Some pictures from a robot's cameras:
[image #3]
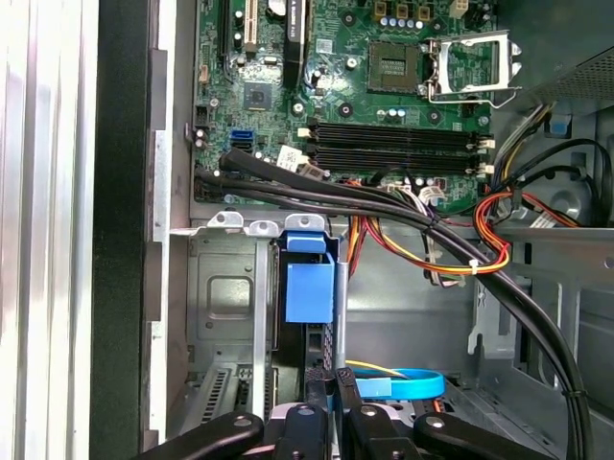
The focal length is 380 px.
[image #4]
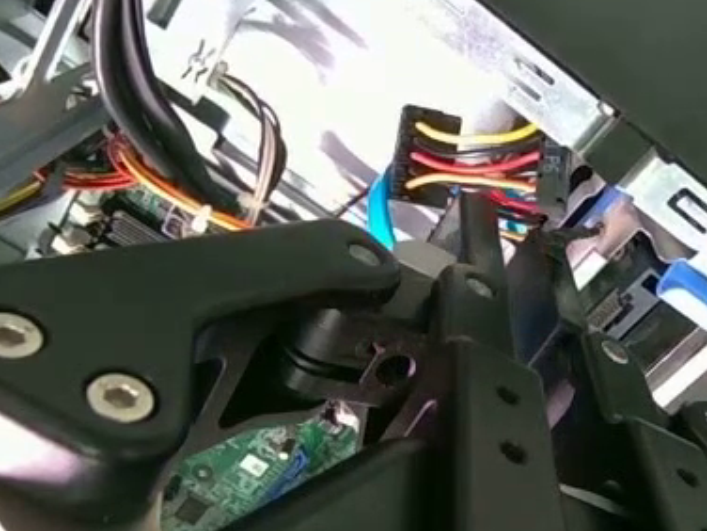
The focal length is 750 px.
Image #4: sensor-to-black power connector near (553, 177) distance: 15 centimeters
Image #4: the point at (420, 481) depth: 8 centimeters
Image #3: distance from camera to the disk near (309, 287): 17 centimeters
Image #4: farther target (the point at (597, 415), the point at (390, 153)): the point at (390, 153)
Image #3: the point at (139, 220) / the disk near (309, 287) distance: 7 centimeters
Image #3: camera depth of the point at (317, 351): 17 centimeters
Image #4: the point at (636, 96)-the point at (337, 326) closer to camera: the point at (337, 326)
